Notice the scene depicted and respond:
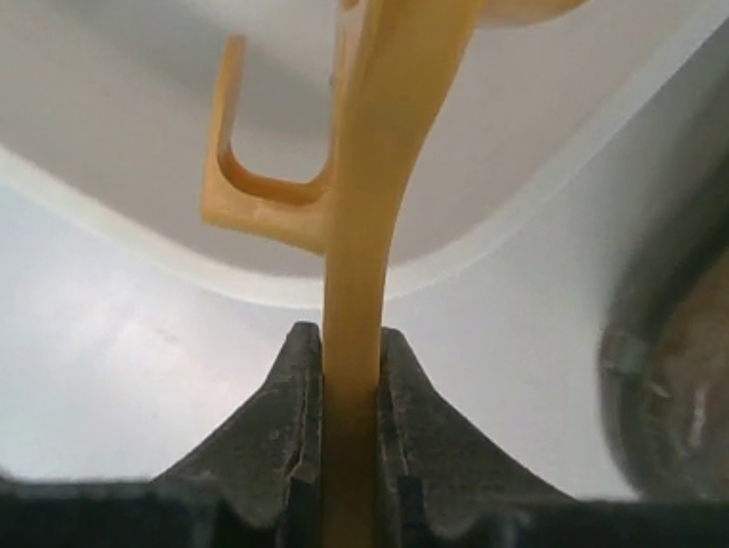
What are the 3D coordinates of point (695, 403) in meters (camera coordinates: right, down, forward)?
(0.098, 0.038, 0.221)

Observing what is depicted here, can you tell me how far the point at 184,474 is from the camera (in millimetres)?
81

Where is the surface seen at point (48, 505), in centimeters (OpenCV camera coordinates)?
(-1.5, 1.1, 3.5)

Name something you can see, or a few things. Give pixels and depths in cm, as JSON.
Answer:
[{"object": "orange-yellow plastic scoop", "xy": [384, 140], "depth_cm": 9.6}]

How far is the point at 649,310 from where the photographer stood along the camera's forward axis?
0.232 metres

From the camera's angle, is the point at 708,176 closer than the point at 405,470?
No

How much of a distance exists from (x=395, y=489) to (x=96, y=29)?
0.224m

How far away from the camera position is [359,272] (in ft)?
0.343

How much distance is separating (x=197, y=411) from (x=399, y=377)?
0.197 metres

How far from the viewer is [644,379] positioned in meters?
0.231

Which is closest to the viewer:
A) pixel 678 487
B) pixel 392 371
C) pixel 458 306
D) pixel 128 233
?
pixel 392 371

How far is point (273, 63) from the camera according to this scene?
0.264 meters

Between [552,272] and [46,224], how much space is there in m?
0.194

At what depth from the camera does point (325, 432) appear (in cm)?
11.0

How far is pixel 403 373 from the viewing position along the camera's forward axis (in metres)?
0.124

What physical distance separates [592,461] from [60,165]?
240 mm

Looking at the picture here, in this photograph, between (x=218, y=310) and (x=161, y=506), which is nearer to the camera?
(x=161, y=506)

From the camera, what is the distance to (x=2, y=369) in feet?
0.956
